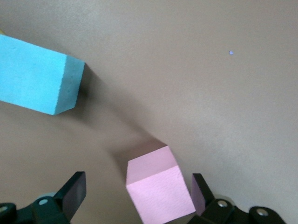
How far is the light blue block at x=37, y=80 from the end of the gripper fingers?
Roughly 13.4 cm
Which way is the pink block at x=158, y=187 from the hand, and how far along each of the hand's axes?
Right 1.8 cm, down 1.7 cm, forward 2.4 cm
